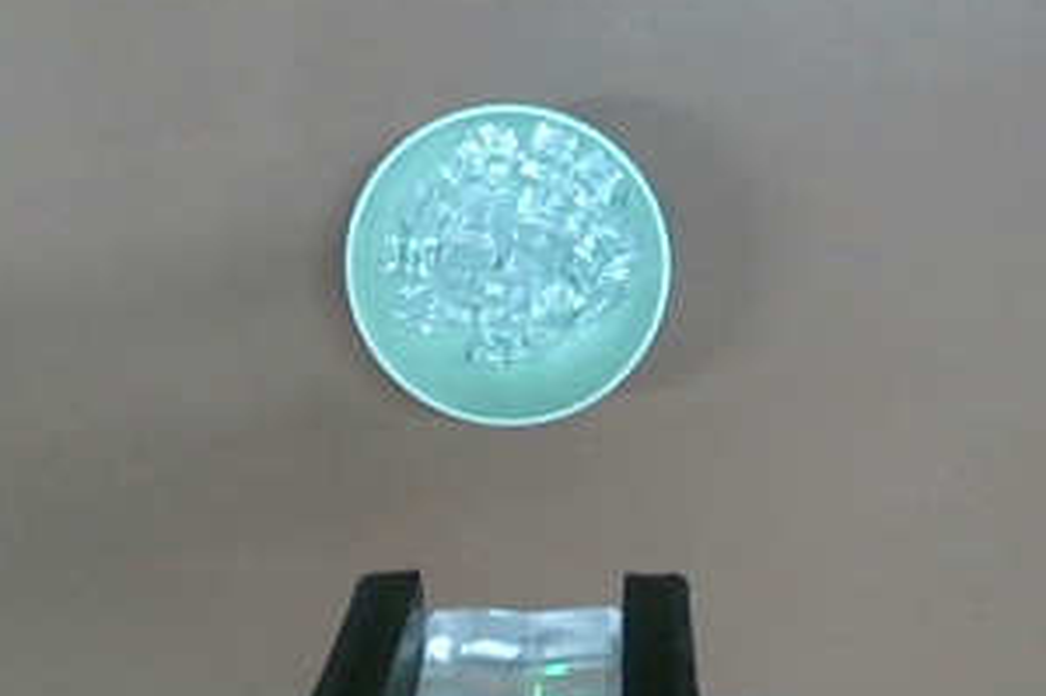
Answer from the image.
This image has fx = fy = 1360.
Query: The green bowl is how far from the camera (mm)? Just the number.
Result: 572
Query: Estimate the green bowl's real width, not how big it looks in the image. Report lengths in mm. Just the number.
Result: 138
